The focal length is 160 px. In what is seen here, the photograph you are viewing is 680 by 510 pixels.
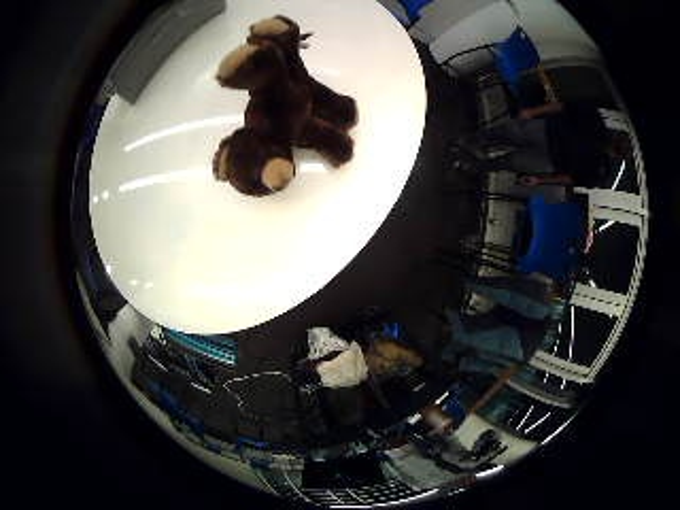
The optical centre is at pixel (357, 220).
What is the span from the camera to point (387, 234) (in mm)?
1181

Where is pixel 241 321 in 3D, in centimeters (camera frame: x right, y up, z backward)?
(-20.1, -17.8, -19.9)

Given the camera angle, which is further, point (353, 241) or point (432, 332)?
point (432, 332)

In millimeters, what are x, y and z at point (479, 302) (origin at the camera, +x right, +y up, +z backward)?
(1676, -1199, -1724)

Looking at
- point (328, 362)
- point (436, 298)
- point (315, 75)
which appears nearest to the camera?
point (315, 75)

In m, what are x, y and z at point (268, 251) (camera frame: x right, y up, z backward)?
(-0.132, -0.051, -0.212)

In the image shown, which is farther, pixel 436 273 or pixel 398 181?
pixel 436 273

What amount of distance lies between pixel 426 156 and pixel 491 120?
86.1cm

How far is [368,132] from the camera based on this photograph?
25.1 centimetres

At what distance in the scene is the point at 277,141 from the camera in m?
0.149

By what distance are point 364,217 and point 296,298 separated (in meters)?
0.174

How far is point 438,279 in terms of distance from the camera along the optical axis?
58.34 inches

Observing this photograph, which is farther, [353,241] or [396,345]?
[396,345]

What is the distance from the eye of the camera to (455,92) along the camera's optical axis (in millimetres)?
1438

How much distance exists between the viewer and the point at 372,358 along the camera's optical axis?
2.351ft

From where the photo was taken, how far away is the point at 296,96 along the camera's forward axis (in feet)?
0.453

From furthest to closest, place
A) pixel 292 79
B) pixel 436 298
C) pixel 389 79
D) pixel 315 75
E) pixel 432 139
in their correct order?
pixel 436 298 > pixel 432 139 > pixel 389 79 > pixel 315 75 > pixel 292 79

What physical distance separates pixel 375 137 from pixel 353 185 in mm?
94

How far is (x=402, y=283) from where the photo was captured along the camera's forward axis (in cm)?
128.1

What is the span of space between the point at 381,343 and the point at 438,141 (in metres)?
1.680

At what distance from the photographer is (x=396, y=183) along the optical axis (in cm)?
27.9

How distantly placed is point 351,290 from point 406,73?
1194 mm

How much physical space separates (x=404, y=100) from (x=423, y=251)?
1302 mm
